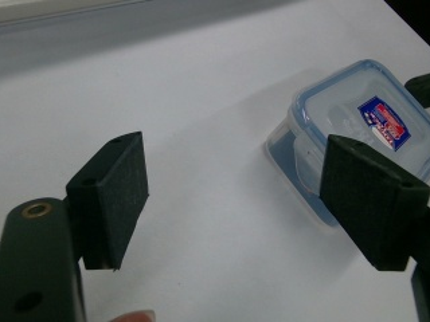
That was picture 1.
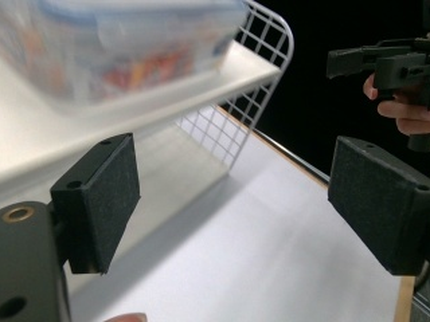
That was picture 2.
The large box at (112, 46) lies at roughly 17 centimetres from the camera.
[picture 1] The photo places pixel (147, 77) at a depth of 20 centimetres.
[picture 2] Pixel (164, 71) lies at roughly 23 centimetres from the camera.
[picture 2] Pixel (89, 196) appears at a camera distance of 7 centimetres.
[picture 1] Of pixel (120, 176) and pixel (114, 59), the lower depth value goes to pixel (120, 176).
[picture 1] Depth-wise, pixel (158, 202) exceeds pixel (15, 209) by 9 centimetres.
